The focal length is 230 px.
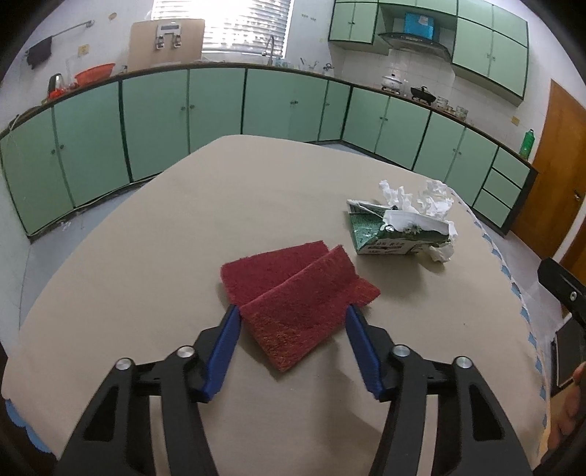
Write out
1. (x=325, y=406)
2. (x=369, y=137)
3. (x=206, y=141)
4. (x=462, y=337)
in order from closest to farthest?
(x=325, y=406)
(x=462, y=337)
(x=206, y=141)
(x=369, y=137)

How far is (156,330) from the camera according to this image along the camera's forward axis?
11.7 cm

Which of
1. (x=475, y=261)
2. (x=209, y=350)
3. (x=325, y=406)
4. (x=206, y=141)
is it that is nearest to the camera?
(x=209, y=350)

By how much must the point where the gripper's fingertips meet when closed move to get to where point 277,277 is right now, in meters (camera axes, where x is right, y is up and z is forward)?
(-0.011, 0.015, 0.022)

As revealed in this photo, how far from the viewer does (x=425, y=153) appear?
174.5cm

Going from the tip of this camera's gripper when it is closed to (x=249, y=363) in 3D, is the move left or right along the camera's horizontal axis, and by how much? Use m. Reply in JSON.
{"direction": "left", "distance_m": 0.025}

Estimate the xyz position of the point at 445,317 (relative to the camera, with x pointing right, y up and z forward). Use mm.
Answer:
(131, -59, 155)

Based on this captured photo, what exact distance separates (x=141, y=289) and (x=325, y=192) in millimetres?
232

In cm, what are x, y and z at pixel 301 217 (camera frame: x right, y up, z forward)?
(0.8, 3.3, 23.0)

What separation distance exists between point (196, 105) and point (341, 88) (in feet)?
5.070

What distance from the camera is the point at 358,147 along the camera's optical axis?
89.20 inches

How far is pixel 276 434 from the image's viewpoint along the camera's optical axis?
0.278ft

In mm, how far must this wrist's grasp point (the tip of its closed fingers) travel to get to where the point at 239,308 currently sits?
32

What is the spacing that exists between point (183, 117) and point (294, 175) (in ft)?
4.300

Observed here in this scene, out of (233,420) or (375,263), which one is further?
(375,263)

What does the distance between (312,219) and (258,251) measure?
2.95 inches

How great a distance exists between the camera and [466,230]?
0.271 metres

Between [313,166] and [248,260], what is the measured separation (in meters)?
0.242

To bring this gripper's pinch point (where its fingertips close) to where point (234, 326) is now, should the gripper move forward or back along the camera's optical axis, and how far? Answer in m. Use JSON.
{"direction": "back", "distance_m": 0.026}

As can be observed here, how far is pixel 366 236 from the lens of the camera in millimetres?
211

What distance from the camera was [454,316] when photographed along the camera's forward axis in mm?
156

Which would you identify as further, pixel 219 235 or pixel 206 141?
pixel 206 141

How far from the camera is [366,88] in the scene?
6.027 ft

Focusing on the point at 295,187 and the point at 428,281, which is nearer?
the point at 428,281

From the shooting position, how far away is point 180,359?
0.066 meters

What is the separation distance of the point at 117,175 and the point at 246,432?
152.7 centimetres

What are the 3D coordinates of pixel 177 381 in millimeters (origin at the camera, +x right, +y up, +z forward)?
(-38, -43, 56)
